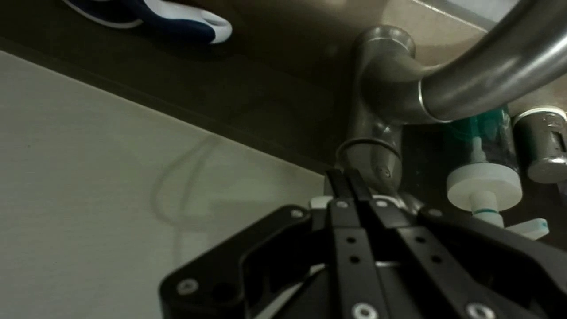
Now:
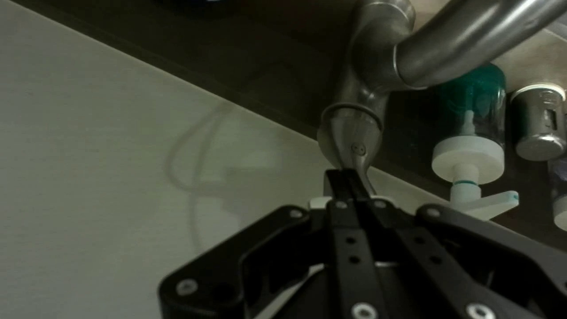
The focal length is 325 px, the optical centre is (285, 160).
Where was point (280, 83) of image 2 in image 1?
[284, 121]
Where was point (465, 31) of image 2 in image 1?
[505, 63]
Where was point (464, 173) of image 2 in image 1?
[482, 201]
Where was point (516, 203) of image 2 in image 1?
[546, 230]
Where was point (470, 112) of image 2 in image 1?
[478, 139]
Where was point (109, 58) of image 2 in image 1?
[110, 105]
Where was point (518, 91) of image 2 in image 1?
[520, 115]
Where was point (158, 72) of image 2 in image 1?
[160, 117]
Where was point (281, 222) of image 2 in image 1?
on the gripper
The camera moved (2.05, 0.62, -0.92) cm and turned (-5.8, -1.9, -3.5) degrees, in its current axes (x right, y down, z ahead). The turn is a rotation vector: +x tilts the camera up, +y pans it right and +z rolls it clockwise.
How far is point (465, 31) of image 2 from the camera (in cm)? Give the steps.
Same point in image 1: (505, 63)
Lens distortion: small
With the camera's turn undone = (505, 63) rotated by (5.8, 1.9, 3.5) degrees = (536, 38)
Shift in x = 536 - 465 = 71 px
Pixels from centre = 536 - 285 = 251 px
Depth = (focal length × move right - pixels from centre × move ahead) / shift = (325 × 2.05 - 251 × (-0.92)) / 71 = (666.25 - (-230.92)) / 71 = 897.17 / 71 = 12.6 cm
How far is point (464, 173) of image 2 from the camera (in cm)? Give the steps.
Same point in image 1: (482, 201)
Lens distortion: small
With the camera's turn undone = (482, 201) rotated by (5.8, 1.9, 3.5) degrees = (493, 181)
Shift in x = 493 - 464 = 29 px
Pixels from centre = 493 - 285 = 208 px
Depth = (focal length × move right - pixels from centre × move ahead) / shift = (325 × 2.05 - 208 × (-0.92)) / 29 = (666.25 - (-191.36)) / 29 = 857.61 / 29 = 29.6 cm
